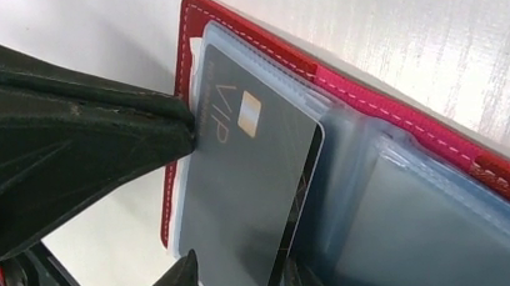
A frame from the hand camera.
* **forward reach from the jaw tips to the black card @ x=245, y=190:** 1.6 cm
